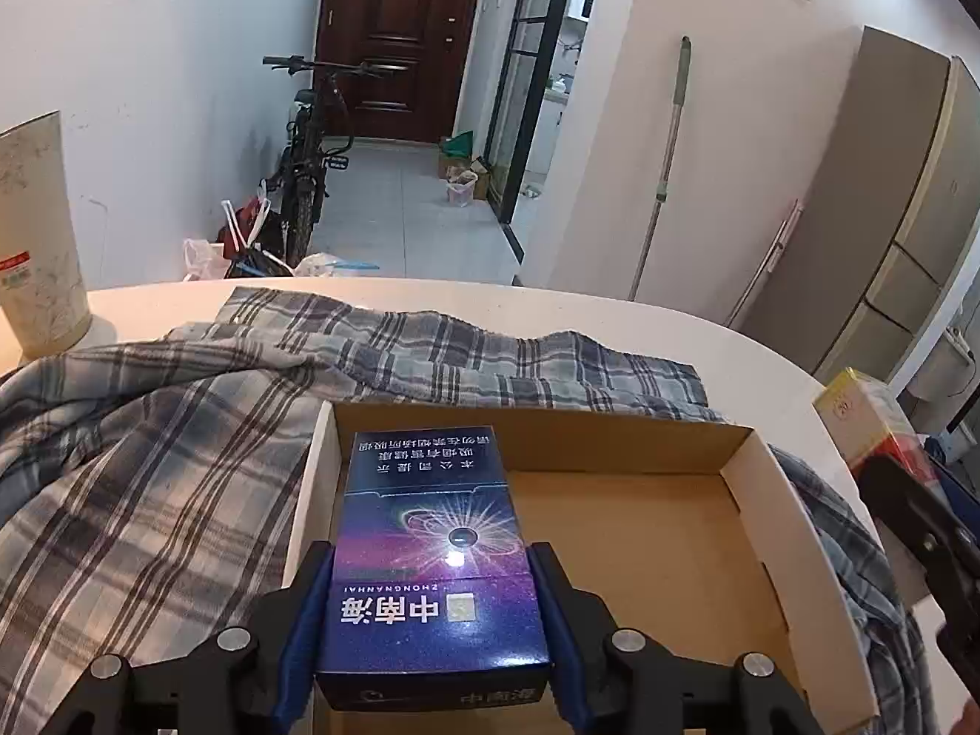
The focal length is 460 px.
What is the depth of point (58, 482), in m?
0.16
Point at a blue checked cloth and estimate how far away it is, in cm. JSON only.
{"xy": [108, 501], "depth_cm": 17.6}
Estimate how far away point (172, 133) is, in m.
1.00
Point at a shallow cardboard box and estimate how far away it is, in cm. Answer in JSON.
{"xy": [684, 524], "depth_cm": 21.9}
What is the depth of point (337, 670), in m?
0.08
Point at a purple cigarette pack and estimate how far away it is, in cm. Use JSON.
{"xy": [433, 621], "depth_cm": 9.1}
